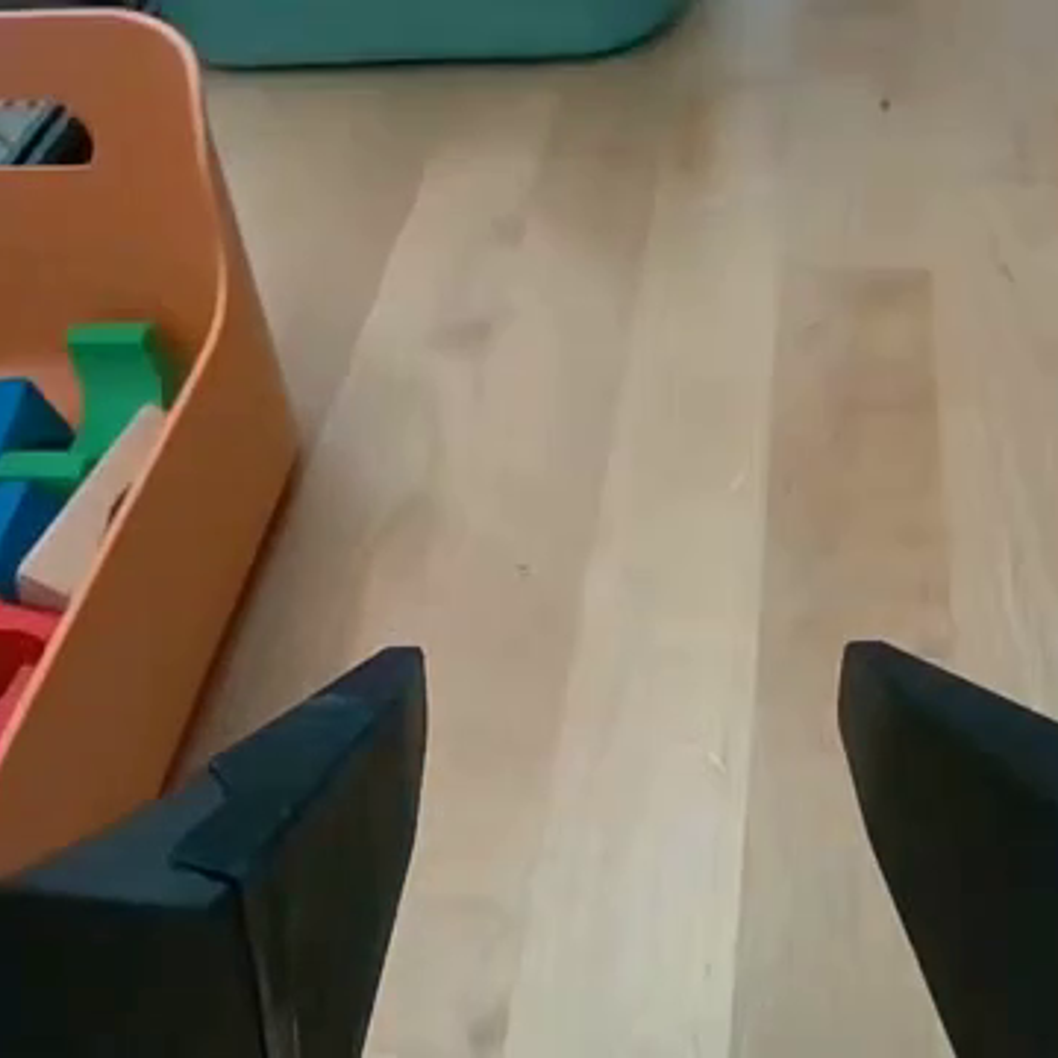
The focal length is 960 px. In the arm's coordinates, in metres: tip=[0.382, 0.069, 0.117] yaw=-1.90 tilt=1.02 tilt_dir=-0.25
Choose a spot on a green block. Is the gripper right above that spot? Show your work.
Green block: pixel (121, 377)
Where the gripper would land: (668, 970)
Gap right in the picture ≈ -0.151 m
Gap up in the picture ≈ 0.163 m
Picture right, in the arm's axes = (cos(yaw), sin(yaw)) = (cos(-1.90), sin(-1.90)) = (-0.323, -0.946)
Picture up, in the arm's axes = (-sin(yaw), cos(yaw)) = (0.946, -0.323)
Move = gap right * picture right + gap up * picture up = -0.151 * (-0.323, -0.946) + 0.163 * (0.946, -0.323) = (0.203, 0.090) m
Target = tip + move = (0.382, 0.069) + (0.203, 0.090) = (0.585, 0.159) m
Distance to move = sqrt(0.203^2 + 0.090^2) = 0.222 m
Lined up (within 0.02 m)? 0.222 >= 0.02, so no
